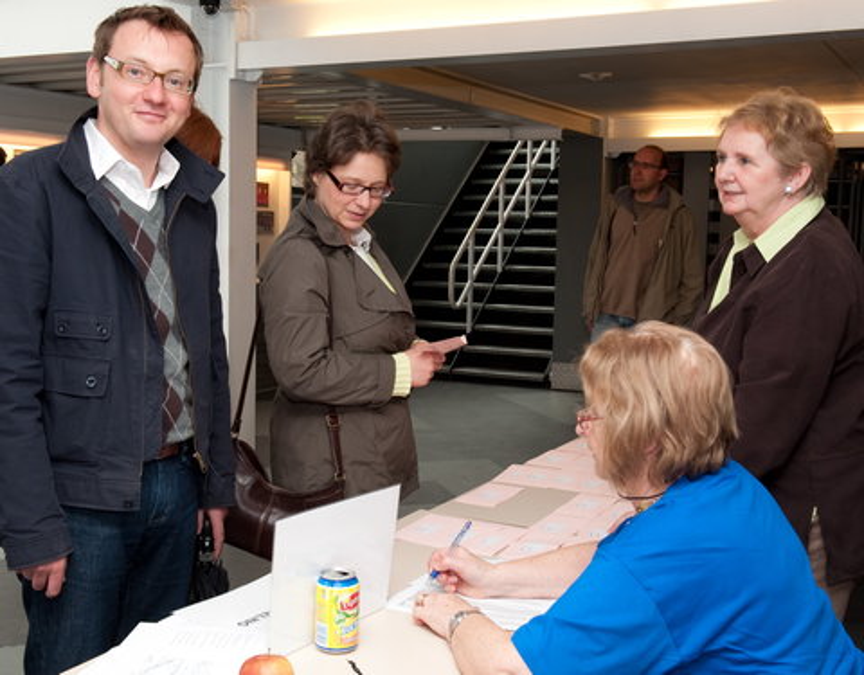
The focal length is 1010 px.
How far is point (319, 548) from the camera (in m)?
1.74
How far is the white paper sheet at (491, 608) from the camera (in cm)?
198.0
